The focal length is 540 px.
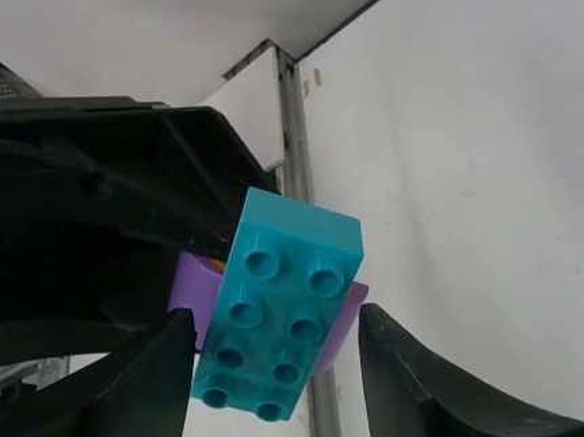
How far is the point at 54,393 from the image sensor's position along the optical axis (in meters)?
0.086

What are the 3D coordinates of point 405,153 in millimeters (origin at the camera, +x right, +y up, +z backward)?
(106, 60, -503)

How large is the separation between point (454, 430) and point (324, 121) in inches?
21.95

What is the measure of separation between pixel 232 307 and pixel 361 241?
37 mm

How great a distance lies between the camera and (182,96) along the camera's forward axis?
0.815 meters

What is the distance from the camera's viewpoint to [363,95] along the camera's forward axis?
1.877 ft

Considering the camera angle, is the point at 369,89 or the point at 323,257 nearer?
the point at 323,257

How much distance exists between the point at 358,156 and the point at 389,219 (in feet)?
0.290

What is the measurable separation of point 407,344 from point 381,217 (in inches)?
15.57

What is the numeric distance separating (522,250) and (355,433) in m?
0.200

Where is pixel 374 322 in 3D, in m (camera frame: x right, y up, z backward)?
(0.019, -0.025, -0.125)

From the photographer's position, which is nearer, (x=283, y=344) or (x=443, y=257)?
(x=283, y=344)

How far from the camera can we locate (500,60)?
1.525ft

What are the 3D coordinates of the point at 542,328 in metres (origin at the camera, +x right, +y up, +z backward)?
(0.173, -0.076, -0.363)

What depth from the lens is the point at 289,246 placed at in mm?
128

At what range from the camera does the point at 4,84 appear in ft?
0.653

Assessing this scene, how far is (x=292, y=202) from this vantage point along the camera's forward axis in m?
0.141

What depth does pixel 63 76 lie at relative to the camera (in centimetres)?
75.3

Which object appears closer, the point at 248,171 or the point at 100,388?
the point at 100,388

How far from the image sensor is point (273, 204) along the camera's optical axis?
13.6 centimetres

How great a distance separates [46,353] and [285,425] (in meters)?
0.358

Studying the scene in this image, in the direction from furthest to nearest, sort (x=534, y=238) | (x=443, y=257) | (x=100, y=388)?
(x=443, y=257), (x=534, y=238), (x=100, y=388)

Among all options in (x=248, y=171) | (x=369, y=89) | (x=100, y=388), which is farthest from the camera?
(x=369, y=89)
